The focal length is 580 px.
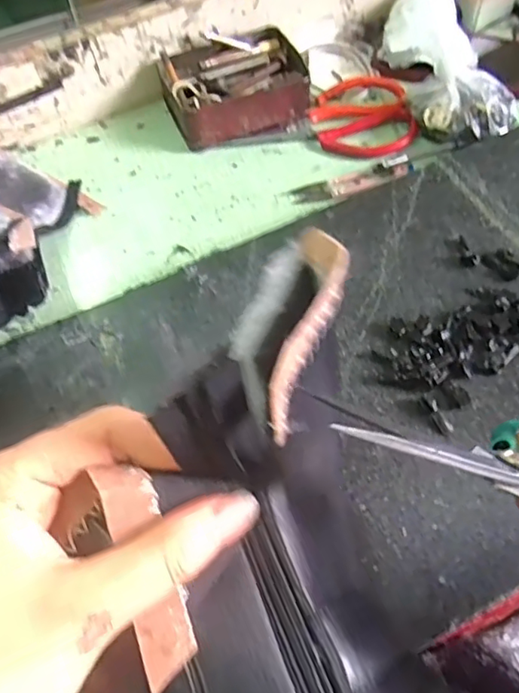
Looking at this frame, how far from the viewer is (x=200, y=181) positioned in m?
0.52

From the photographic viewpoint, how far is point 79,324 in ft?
1.38

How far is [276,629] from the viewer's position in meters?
0.18

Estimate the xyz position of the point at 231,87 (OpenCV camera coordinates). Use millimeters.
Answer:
(-26, -239, 531)

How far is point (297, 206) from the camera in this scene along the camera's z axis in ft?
1.63

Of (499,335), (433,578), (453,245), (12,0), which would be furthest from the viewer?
(12,0)

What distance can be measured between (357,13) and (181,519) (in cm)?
58.7

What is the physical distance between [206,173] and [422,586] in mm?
380

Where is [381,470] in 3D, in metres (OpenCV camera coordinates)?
(0.075, 0.077, 0.355)

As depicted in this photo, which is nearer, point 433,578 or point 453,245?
point 433,578

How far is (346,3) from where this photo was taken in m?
0.58

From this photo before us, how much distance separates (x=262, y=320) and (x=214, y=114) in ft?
1.24

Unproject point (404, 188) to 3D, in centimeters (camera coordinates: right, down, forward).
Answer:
(11.7, -12.8, 46.8)

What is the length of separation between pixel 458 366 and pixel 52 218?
0.34 meters

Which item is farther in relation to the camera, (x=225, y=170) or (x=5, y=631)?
(x=225, y=170)

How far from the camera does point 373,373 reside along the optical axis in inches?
15.26

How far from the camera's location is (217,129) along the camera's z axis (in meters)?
0.52

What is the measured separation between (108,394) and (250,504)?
0.23 meters

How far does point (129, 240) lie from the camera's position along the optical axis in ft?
1.61

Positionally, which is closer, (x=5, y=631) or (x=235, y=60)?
(x=5, y=631)

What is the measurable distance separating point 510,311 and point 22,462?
33.9cm

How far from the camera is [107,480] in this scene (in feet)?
0.58

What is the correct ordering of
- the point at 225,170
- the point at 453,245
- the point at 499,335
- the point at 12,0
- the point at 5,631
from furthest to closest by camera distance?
the point at 12,0 > the point at 225,170 > the point at 453,245 > the point at 499,335 > the point at 5,631
